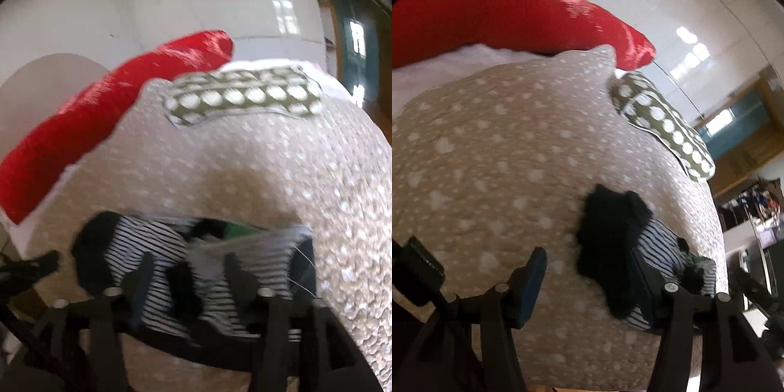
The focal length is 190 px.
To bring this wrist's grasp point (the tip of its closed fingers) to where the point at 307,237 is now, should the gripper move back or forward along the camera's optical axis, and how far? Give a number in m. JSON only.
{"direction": "forward", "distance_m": 0.034}

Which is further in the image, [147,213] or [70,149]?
[70,149]

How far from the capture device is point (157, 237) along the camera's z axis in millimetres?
219

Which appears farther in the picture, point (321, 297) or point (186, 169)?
point (186, 169)

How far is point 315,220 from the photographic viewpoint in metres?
0.201

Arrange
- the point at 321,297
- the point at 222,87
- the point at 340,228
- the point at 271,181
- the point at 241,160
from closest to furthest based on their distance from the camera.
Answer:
the point at 321,297 → the point at 340,228 → the point at 271,181 → the point at 241,160 → the point at 222,87

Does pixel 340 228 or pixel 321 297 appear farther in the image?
pixel 340 228

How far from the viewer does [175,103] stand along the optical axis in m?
0.398

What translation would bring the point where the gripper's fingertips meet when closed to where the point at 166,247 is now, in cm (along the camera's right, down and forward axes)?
(-3.0, 1.5, 8.4)

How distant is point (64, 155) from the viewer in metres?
0.455

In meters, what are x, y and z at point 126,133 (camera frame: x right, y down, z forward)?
(-0.216, -0.198, 0.527)

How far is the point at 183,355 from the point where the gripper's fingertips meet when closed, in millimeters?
109

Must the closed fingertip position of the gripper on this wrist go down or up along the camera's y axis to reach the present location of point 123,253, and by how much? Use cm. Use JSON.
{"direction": "down", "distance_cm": 2.8}

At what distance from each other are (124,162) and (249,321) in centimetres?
41.0

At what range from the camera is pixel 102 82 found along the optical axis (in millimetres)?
522

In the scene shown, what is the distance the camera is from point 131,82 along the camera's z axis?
0.537 meters

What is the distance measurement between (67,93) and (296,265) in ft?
5.860

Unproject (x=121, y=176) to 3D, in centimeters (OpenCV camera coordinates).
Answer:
(-15.7, -4.3, 36.7)

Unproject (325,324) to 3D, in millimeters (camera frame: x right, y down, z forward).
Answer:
(56, 53, 50)

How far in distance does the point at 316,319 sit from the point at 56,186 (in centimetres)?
61.4

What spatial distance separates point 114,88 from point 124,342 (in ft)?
2.190

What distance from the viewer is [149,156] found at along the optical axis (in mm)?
393

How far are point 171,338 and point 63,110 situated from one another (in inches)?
27.21

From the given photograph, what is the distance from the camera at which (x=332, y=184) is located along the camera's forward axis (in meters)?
0.227

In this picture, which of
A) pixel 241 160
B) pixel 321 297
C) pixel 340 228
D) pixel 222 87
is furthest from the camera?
pixel 222 87

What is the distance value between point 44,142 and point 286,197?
605mm

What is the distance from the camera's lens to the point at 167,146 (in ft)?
1.319
